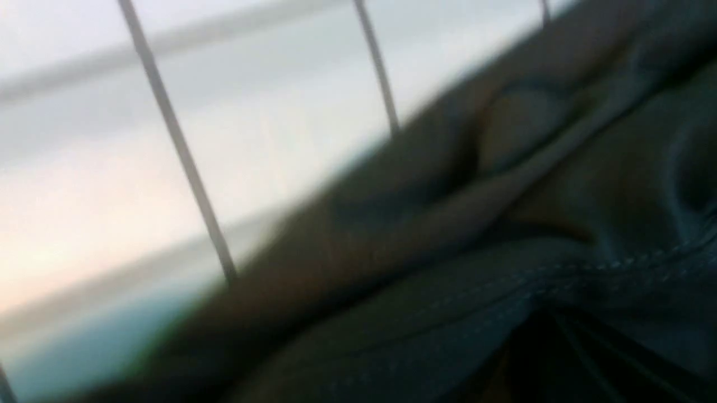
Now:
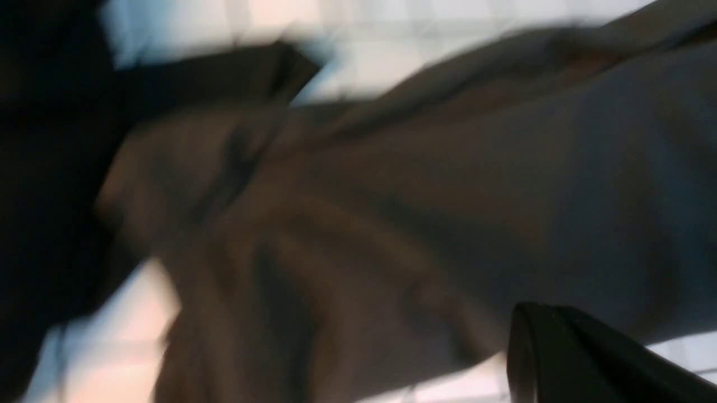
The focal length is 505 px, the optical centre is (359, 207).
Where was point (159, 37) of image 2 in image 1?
out of view
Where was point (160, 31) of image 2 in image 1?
out of view
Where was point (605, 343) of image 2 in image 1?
on the gripper
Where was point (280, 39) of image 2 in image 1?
out of view
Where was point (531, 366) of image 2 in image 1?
on the gripper
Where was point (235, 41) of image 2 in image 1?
out of view
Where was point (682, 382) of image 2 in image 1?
on the gripper
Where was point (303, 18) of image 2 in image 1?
out of view
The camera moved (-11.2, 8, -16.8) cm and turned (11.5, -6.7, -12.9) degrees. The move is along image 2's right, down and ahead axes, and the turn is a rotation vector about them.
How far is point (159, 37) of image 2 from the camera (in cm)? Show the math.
In image 1: out of view, so can't triangulate
Depth by eye: about 23.8 cm
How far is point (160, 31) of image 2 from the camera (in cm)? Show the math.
In image 1: out of view, so can't triangulate
Depth by eye: about 23.9 cm
